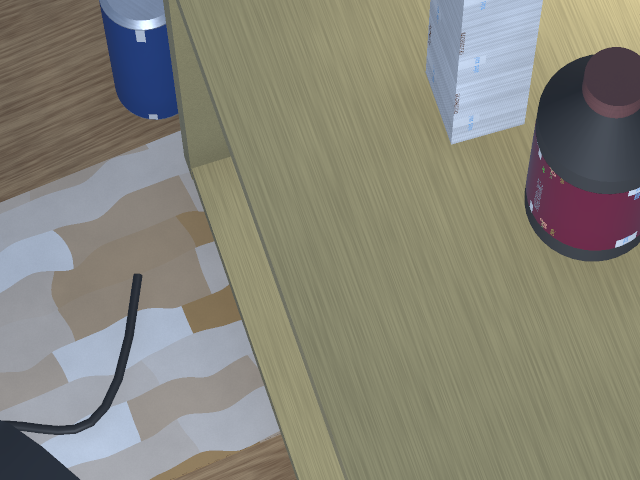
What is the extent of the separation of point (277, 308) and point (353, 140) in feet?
0.919

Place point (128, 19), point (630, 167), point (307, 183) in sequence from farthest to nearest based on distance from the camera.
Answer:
point (128, 19), point (307, 183), point (630, 167)

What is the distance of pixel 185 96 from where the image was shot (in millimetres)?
1557

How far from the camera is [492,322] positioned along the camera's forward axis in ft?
4.323

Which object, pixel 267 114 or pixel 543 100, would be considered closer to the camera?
pixel 543 100

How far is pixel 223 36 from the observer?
1.379 m

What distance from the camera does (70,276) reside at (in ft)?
5.393

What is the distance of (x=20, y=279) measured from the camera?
1.643m

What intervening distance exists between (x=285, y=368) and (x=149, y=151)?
175 mm

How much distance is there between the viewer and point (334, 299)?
4.340 ft

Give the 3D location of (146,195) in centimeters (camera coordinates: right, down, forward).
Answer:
(-10.9, -2.8, 166.4)

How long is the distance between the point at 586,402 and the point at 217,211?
403mm

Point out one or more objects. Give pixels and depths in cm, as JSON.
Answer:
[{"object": "bottle", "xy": [588, 158], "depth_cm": 123.2}]

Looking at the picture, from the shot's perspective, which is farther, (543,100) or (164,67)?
(164,67)

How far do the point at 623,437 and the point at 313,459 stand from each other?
1.067ft

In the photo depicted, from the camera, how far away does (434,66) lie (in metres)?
1.337

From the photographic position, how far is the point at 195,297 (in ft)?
5.373

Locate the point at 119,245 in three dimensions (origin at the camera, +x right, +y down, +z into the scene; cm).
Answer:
(-12.5, 0.3, 165.1)
